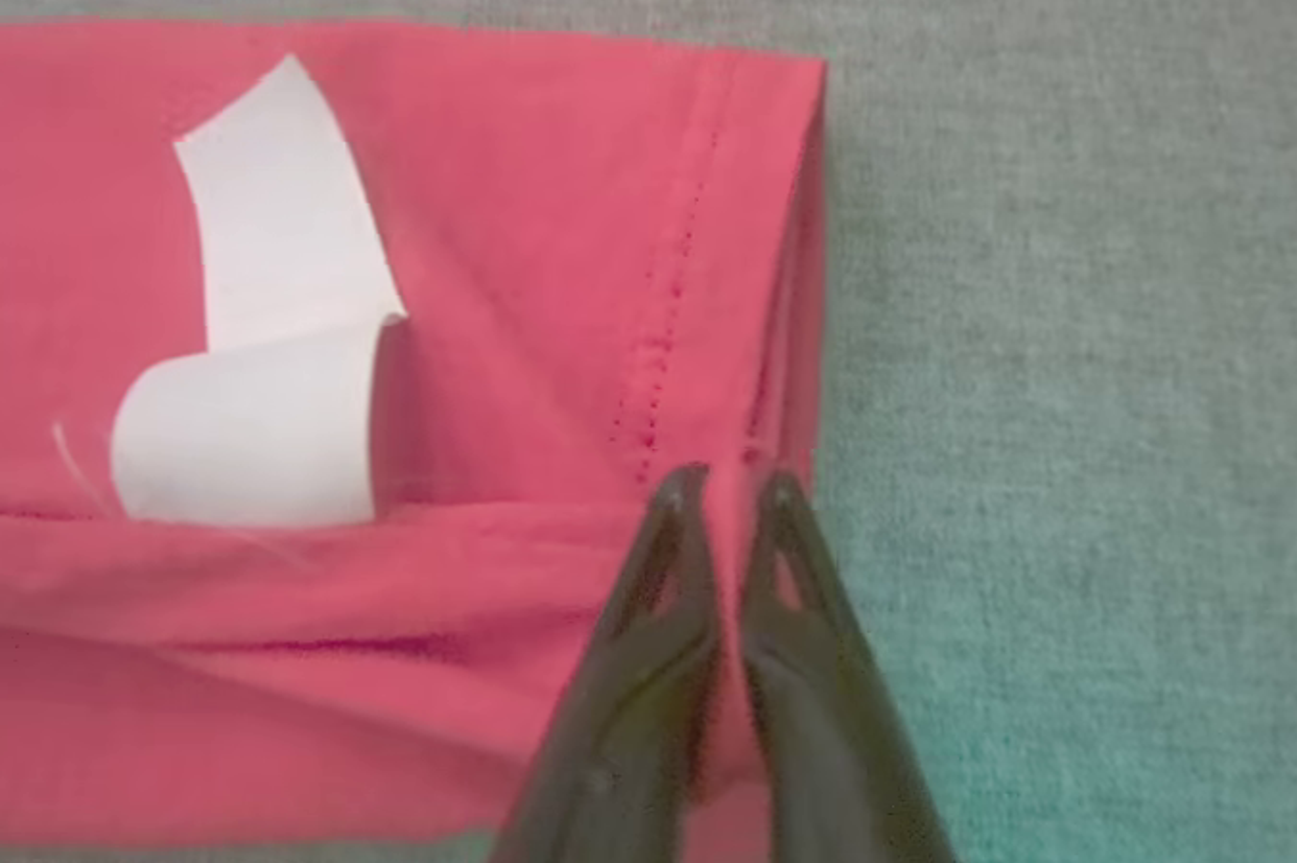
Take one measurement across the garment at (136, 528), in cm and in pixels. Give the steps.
Real span ~ 11.9 cm
Edge pixels: (120, 844), (162, 23)
Span in the image = sqrt((162 - 120)**2 + (844 - 23)**2) = 822 px
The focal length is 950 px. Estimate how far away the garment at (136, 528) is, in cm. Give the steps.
Distance from the camera = focal length * real span / span in the image = 950 * 11.9 / 822 = 13.8 cm
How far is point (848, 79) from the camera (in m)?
0.150
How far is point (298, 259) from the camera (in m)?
0.127
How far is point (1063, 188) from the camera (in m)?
0.143
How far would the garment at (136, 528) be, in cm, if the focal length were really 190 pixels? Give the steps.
Distance from the camera = focal length * real span / span in the image = 190 * 11.9 / 822 = 2.8 cm
